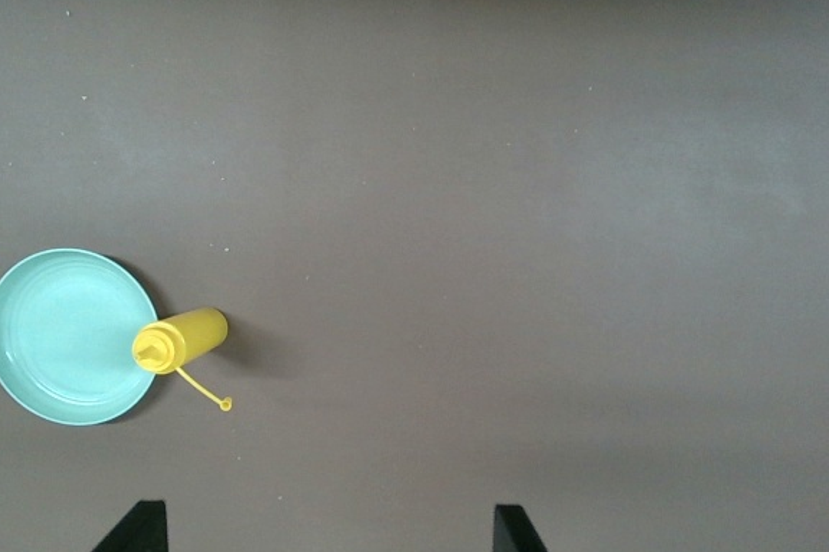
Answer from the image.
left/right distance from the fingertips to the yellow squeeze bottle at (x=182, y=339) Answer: Something like 6.1in left.
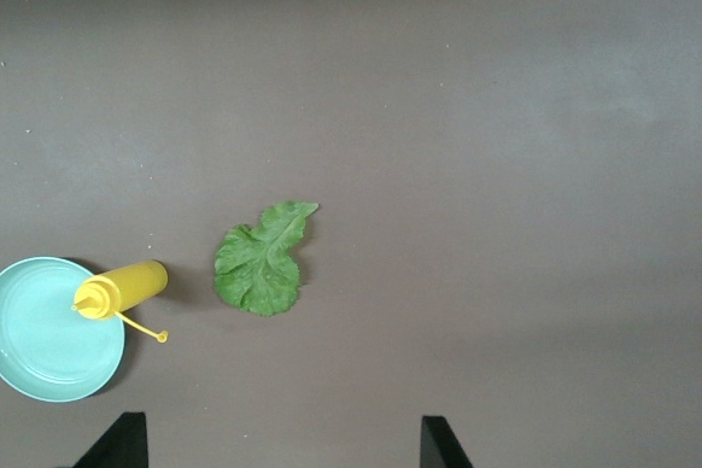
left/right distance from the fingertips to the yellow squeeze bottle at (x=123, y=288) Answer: Something like 7.7in left.
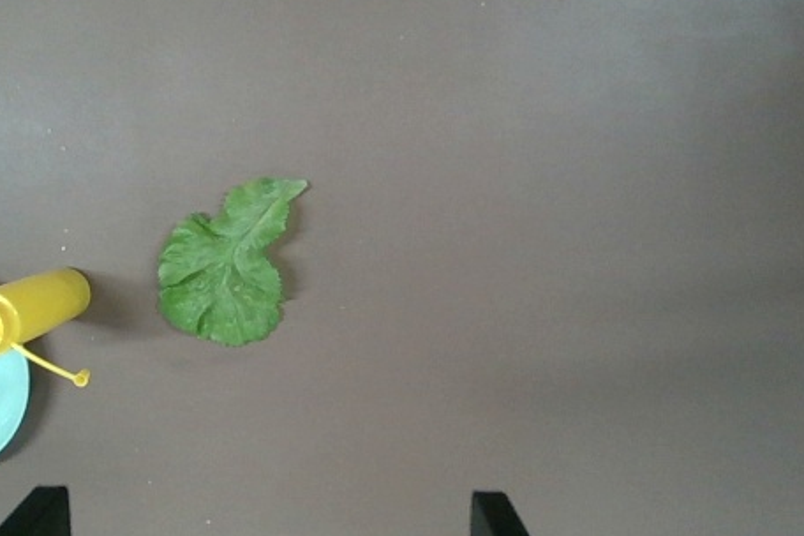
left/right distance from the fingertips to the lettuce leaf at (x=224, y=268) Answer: Something like 2.8in left.
